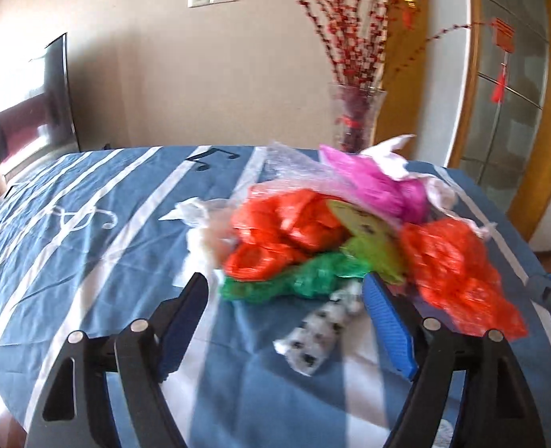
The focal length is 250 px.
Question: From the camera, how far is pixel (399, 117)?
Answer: 72.7 centimeters.

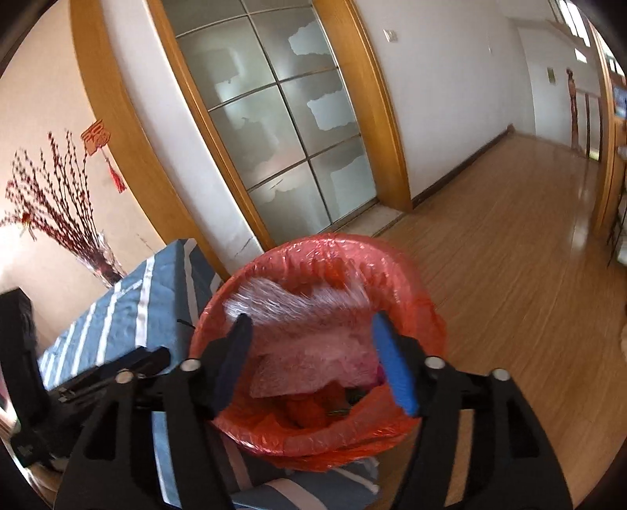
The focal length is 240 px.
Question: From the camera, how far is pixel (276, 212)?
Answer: 141.8 centimeters.

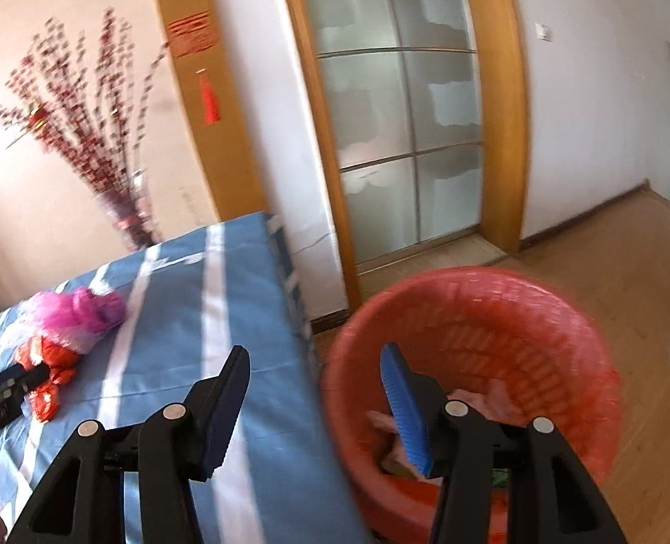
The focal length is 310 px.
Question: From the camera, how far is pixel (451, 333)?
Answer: 36.9 centimeters.

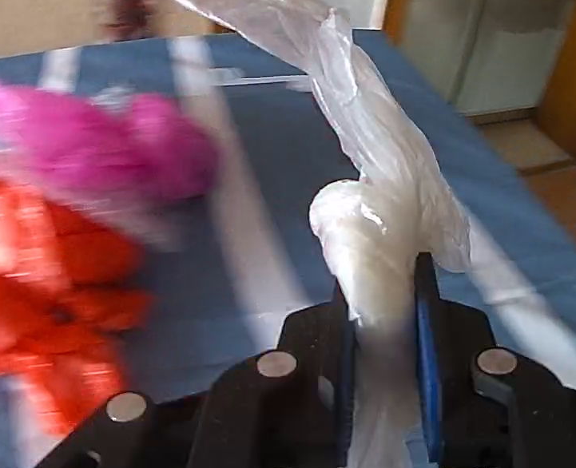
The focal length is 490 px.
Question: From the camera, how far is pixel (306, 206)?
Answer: 31.3 centimeters.

